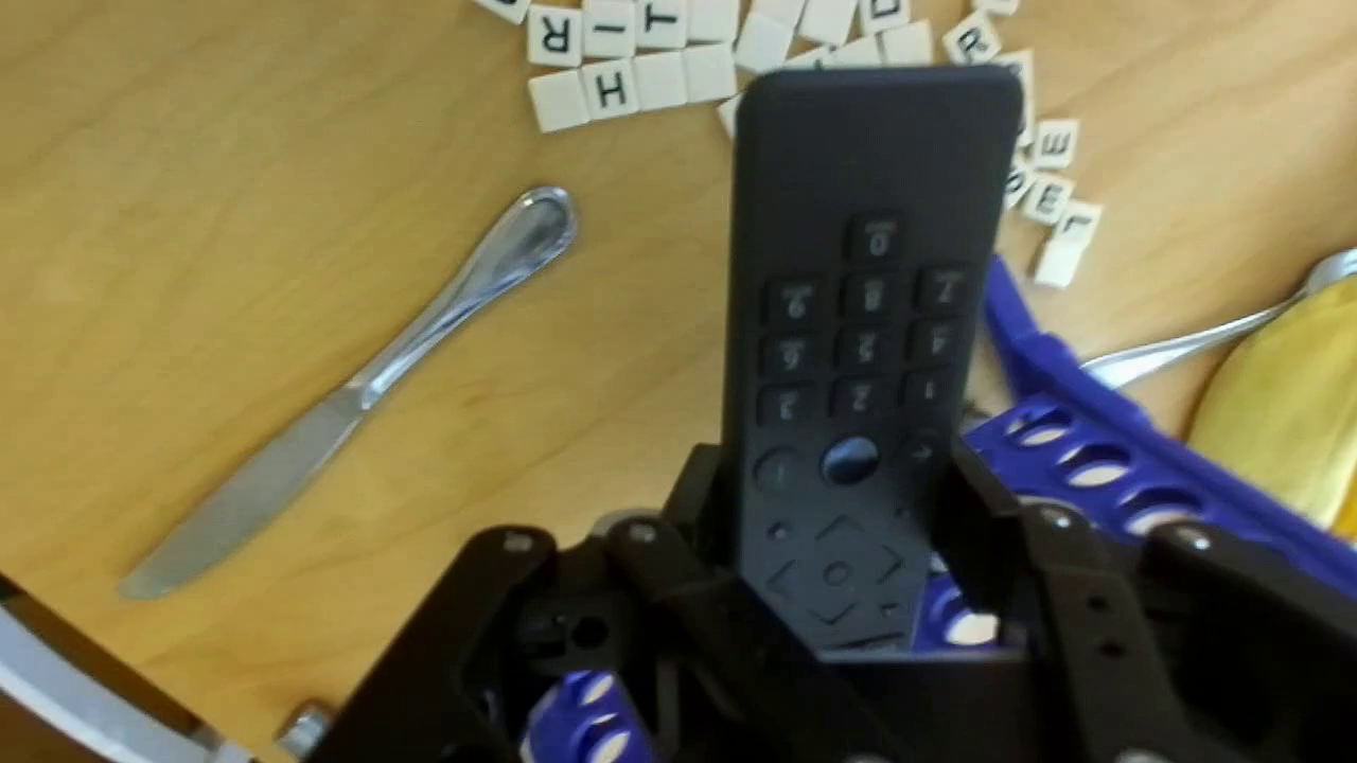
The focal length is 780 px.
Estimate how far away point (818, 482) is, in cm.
14.2
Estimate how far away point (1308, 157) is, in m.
0.367
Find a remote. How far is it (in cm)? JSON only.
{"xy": [876, 179], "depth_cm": 11.8}
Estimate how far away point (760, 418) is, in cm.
13.4
